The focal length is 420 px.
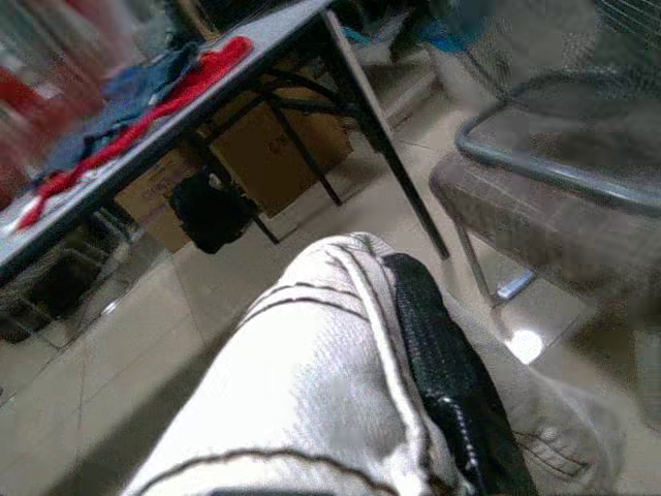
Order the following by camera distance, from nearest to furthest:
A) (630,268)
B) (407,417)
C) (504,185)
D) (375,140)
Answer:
(407,417) < (630,268) < (504,185) < (375,140)

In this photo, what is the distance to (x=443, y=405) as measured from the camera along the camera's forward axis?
6.1 centimetres

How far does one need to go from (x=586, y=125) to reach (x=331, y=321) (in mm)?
652

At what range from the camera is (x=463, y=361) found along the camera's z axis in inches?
2.56

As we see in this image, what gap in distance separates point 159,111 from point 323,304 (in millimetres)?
749

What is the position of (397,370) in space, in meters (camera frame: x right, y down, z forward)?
(0.011, 0.020, 0.066)

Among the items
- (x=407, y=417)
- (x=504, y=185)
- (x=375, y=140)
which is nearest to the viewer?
(x=407, y=417)

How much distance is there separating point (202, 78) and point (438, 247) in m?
0.700

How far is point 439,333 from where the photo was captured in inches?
2.72

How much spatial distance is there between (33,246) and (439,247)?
88.3cm

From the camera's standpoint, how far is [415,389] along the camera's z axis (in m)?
0.064

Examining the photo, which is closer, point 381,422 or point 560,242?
point 381,422

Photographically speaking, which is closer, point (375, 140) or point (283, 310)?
point (283, 310)

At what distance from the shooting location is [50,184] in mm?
729

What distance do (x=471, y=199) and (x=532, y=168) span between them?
104 mm

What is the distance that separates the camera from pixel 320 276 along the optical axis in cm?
8.3

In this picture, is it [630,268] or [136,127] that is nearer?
[630,268]

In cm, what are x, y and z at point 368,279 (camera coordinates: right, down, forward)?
(0.8, 0.7, 8.0)

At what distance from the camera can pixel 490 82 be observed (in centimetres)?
62.8

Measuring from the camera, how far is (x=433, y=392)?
0.205ft

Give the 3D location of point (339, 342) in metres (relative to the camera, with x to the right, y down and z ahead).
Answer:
(0.002, 0.016, 0.067)

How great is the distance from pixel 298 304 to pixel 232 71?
0.739m

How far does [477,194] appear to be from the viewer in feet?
2.055
